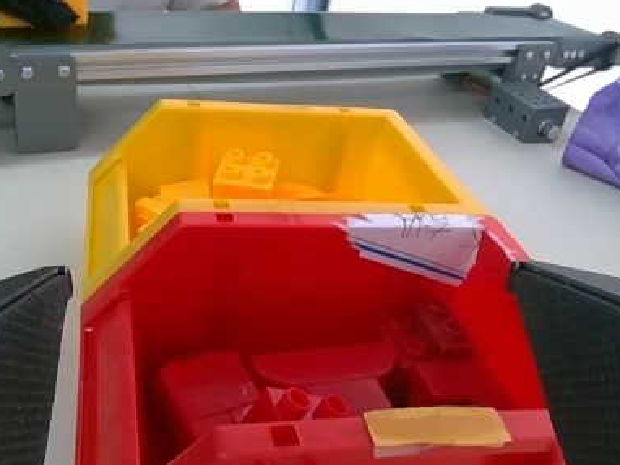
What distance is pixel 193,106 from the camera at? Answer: The depth of pixel 193,106 is 35.4 centimetres.
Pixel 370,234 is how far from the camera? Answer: The image puts pixel 370,234 at a depth of 26.6 centimetres.
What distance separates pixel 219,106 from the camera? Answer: The camera depth at pixel 219,106 is 35.8 centimetres.
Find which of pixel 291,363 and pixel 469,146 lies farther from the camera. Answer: Of the pair pixel 291,363 and pixel 469,146, the one farther out is pixel 469,146.
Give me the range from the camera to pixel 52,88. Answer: Measured from the camera, pixel 52,88 is 42.1 centimetres away.
